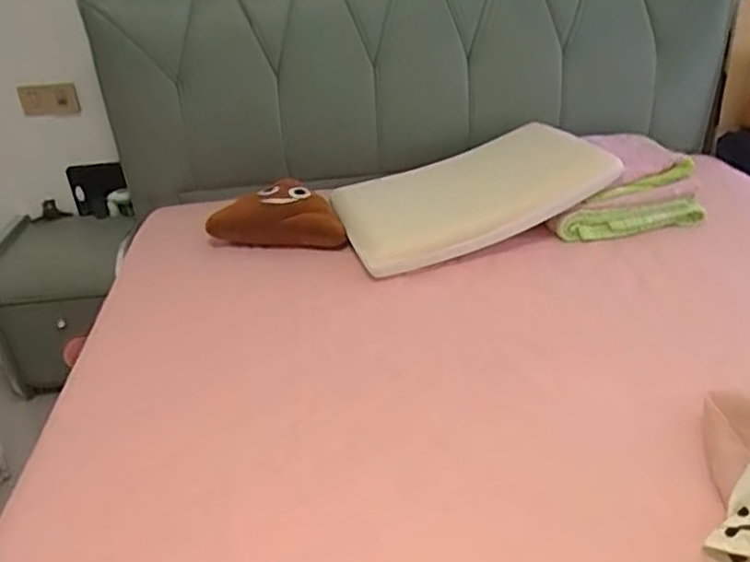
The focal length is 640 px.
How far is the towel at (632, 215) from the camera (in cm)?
156.6
